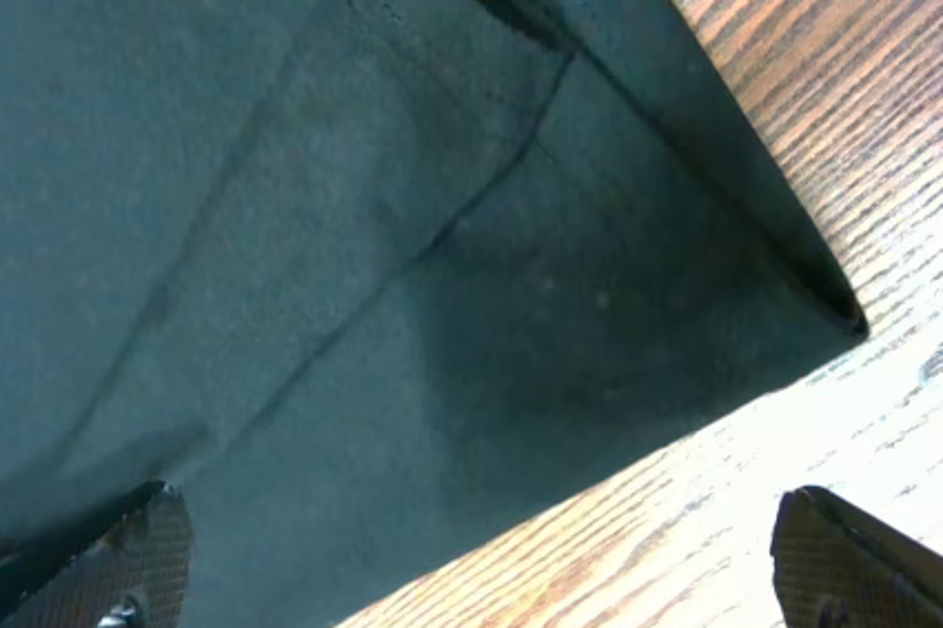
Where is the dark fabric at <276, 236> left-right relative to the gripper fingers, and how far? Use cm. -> 4.8 cm to the left.
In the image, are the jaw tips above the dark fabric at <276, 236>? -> No.
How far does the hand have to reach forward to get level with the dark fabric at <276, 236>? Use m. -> 0.083 m.
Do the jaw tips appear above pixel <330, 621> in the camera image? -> Yes.
